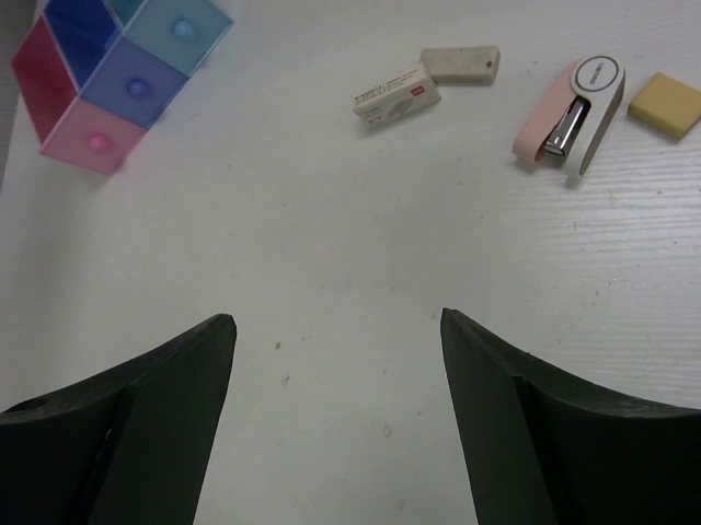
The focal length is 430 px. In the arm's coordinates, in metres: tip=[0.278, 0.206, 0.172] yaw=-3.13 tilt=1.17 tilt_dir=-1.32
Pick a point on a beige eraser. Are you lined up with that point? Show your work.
Beige eraser: pixel (668, 104)
Spot straight below the gripper: (459, 342)
Gap right in the image: about 0.126 m
Gap up in the image: about 0.119 m
Image right, in the arm's axes = (cos(yaw), sin(yaw)) = (cos(-3.13), sin(-3.13)) = (-1.000, -0.012)
Image up, in the arm's axes = (-sin(yaw), cos(yaw)) = (0.012, -1.000)
Move = gap right * image right + gap up * image up = 0.126 * (-1.000, -0.012) + 0.119 * (0.012, -1.000) = (-0.125, -0.121) m
New position = tip + move = (0.278, 0.206) + (-0.125, -0.121) = (0.153, 0.085) m
Distance to move = sqrt((-0.125)^2 + (-0.121)^2) = 0.174 m
Lined up (within 0.02 m)? 0.174 >= 0.02, so no
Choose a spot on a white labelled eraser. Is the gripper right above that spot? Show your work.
White labelled eraser: pixel (410, 92)
Spot straight below the gripper: (459, 342)
Gap right in the image: about -0.013 m
Gap up in the image: about 0.165 m
Image right, in the arm's axes = (cos(yaw), sin(yaw)) = (cos(-3.13), sin(-3.13)) = (-1.000, -0.012)
Image up, in the arm's axes = (-sin(yaw), cos(yaw)) = (0.012, -1.000)
Move = gap right * image right + gap up * image up = -0.013 * (-1.000, -0.012) + 0.165 * (0.012, -1.000) = (0.015, -0.165) m
New position = tip + move = (0.278, 0.206) + (0.015, -0.165) = (0.293, 0.041) m
Distance to move = sqrt(0.015^2 + (-0.165)^2) = 0.166 m
Lined up (within 0.02 m)? 0.166 >= 0.02, so no
